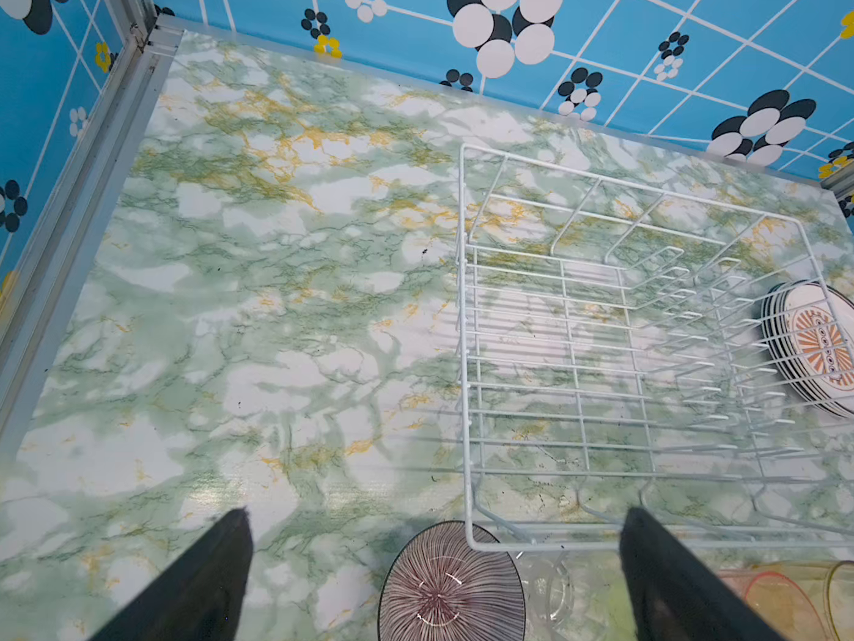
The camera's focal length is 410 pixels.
Report the depth value at the pink-striped bowl at [449, 608]. Approximately 13.6 inches.
With respect to the gripper, is the pink-striped bowl at [449, 608] located on the left or on the right? From what I can see, right.
In its own camera frame, must the tool tip rise or drop to point straight at the pink-striped bowl at [449, 608]? Shift down, then it points at the pink-striped bowl at [449, 608].
